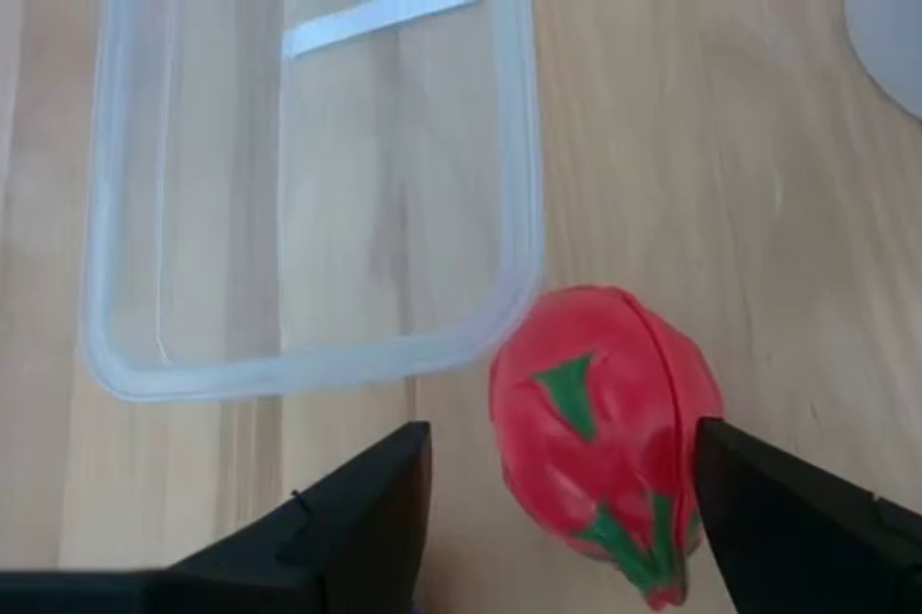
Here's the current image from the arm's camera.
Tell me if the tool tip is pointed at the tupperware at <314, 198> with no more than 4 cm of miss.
No.

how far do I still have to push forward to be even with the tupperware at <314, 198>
Approximately 11.4 cm.

